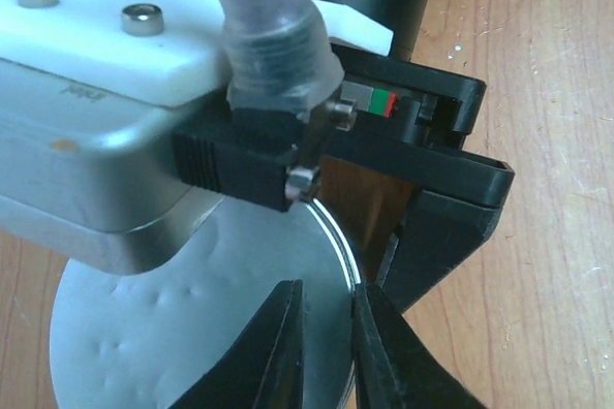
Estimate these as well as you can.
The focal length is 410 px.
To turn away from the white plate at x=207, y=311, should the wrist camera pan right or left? right
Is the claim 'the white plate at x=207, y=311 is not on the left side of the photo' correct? no
